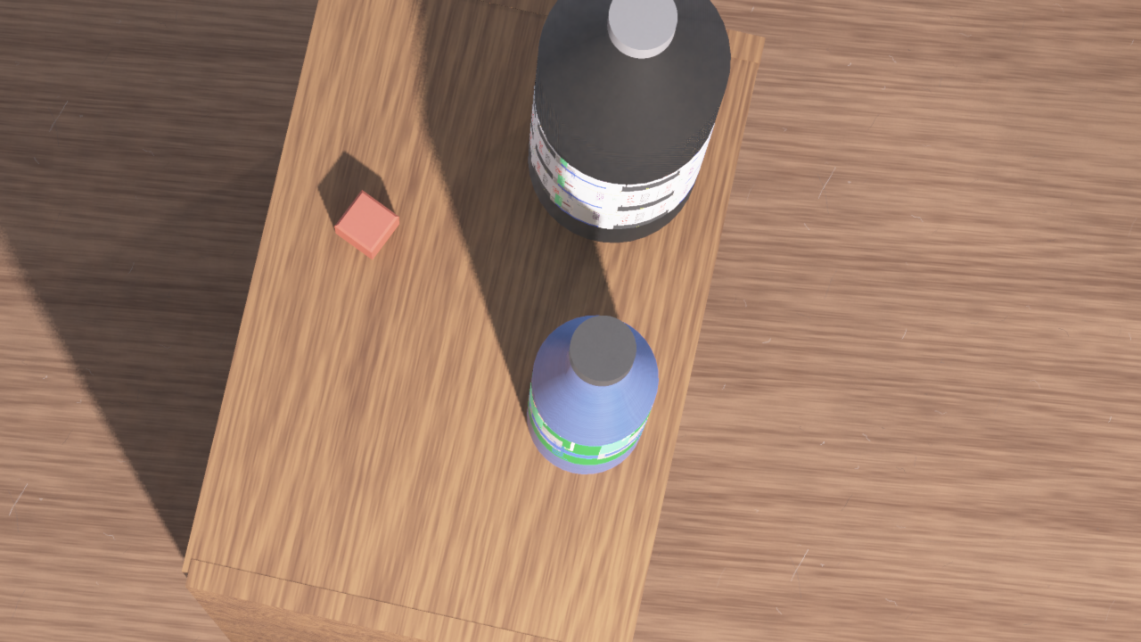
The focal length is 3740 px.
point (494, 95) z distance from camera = 1.9 m
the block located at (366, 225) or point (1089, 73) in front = the block located at (366, 225)
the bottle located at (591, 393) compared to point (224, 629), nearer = the bottle located at (591, 393)
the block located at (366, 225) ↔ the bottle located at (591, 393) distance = 0.2 m
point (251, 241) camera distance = 2.3 m
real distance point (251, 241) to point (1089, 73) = 0.5 m
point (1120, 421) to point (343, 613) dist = 0.6 m
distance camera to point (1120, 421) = 2.3 m
